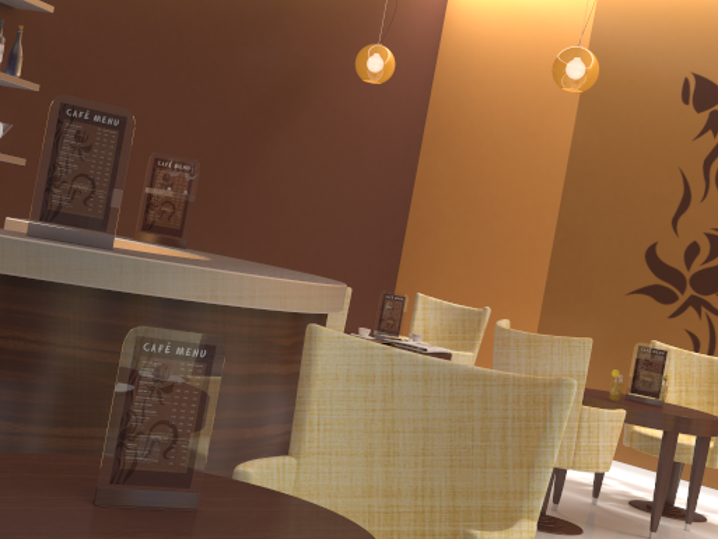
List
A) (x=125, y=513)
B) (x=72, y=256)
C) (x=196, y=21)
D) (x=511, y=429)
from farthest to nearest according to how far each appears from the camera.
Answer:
(x=196, y=21), (x=72, y=256), (x=511, y=429), (x=125, y=513)

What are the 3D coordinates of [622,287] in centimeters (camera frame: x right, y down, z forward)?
(191, 13, 903)

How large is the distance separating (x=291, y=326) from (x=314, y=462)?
0.92m

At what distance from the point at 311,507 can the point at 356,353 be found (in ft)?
2.40

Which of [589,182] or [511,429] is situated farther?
[589,182]

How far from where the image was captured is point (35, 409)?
132 inches

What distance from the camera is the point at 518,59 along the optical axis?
9925 millimetres

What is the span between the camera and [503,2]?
1010 centimetres

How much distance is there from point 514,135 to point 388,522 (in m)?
6.94

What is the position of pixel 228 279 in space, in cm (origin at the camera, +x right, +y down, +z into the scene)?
(-38, 3, 364)

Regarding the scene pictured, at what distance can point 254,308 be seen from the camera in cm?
383

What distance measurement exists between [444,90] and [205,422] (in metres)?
8.31

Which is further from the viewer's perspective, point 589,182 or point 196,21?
point 589,182

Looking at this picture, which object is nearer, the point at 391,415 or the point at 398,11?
the point at 391,415

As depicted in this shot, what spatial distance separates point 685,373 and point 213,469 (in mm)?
4940

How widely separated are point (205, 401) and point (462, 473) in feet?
3.35

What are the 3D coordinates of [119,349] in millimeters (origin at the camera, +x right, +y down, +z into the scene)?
(-670, 223, 3476)

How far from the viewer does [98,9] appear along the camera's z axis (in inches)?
302

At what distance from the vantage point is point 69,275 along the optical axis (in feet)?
10.9

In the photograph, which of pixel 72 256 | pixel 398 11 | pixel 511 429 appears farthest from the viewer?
pixel 398 11

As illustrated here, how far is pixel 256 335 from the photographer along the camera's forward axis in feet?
12.7

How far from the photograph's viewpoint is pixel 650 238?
8912 millimetres

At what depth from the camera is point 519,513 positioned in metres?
2.94
